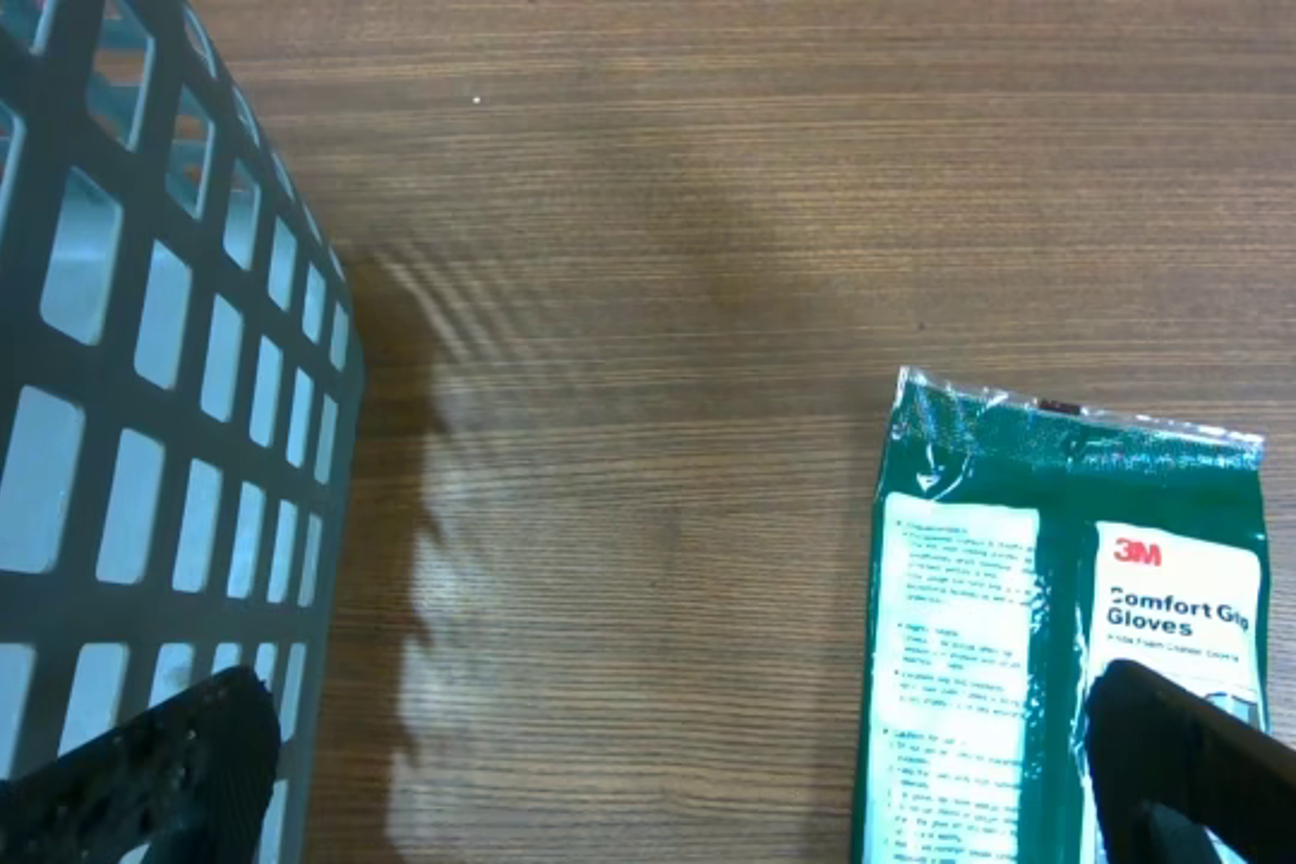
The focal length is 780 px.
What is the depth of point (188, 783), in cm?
7.4
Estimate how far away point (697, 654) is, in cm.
26.7
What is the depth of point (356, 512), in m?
0.280
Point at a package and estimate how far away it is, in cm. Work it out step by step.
Position in the image: (1069, 555)
Endpoints: (869, 614), (1264, 639)
Span in pixels = √((1264 − 869)² + (639 − 614)²) = 396 px
Physical span ≈ 12.9 cm
Depth = focal length × physical span / span in pixels = 780 × 12.9 / 396 = 25.4 cm
